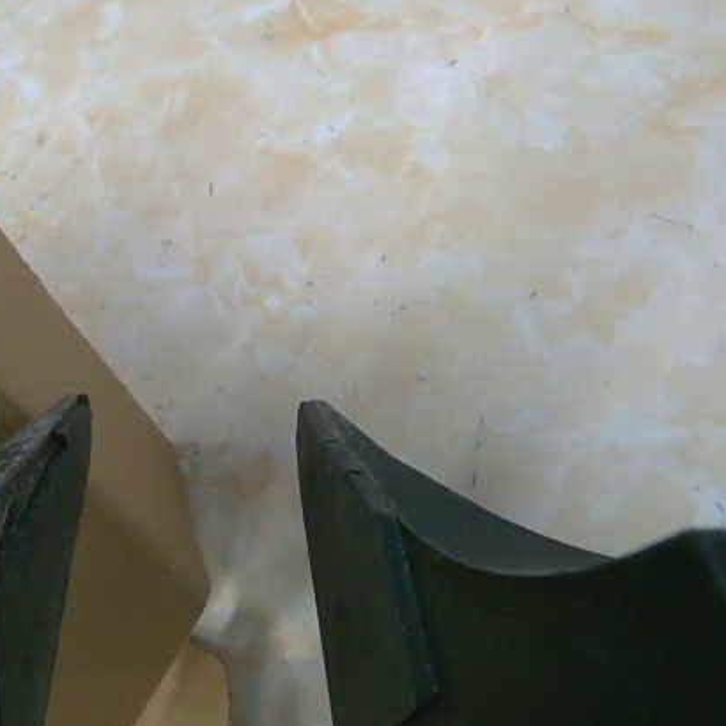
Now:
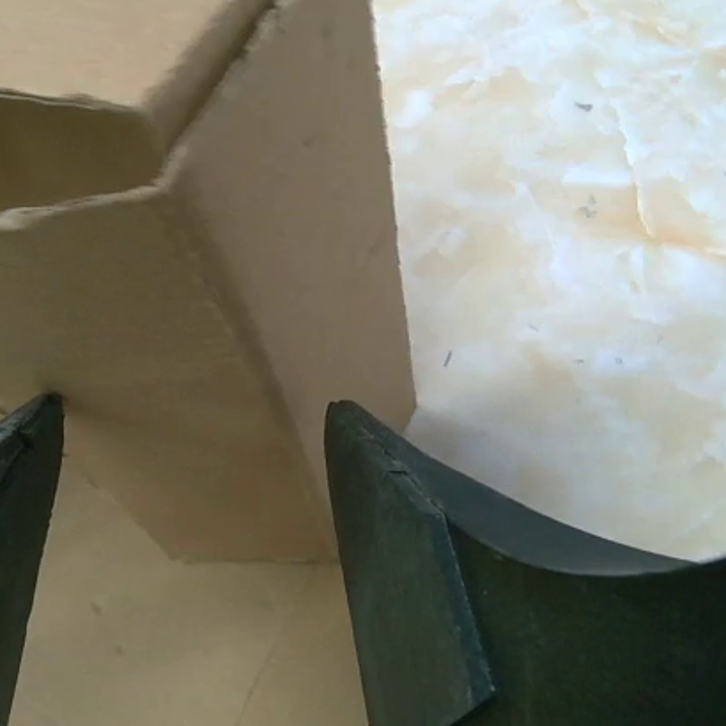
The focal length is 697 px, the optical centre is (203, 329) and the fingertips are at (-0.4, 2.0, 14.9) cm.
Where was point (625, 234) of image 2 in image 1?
[301, 39]
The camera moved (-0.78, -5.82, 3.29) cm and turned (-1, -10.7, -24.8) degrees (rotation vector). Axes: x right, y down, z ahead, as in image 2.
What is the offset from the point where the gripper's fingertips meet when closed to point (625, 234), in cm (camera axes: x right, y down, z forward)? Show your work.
Match in image 1: (301, 39)
Lens distortion: small
Without the rotation = (301, 39) rotated by (1, 10.7, 24.8) degrees = (562, 108)
Parallax in y = 108 - 234 = -126 px
Pixels from centre = 108 - 329 = -221 px
Depth = (focal length * move down - pixels from centre * move ahead) / parallax = (697 * (-5.82) - (-221) * 3.29) / (-126) = (-4056.54 - (-727.09)) / (-126) = -3329.45 / (-126) = 26.4 cm
Right of the camera ≈ 16.2 cm
Down from the camera ≈ -3.7 cm
From the fingertips = (right, down, depth) - fingertips = (16.2, -3.7, 26.4) - (-0.4, 2.0, 14.9) = (16.6, -5.7, 11.5) cm
Would the fingertips close on that exact spot? no
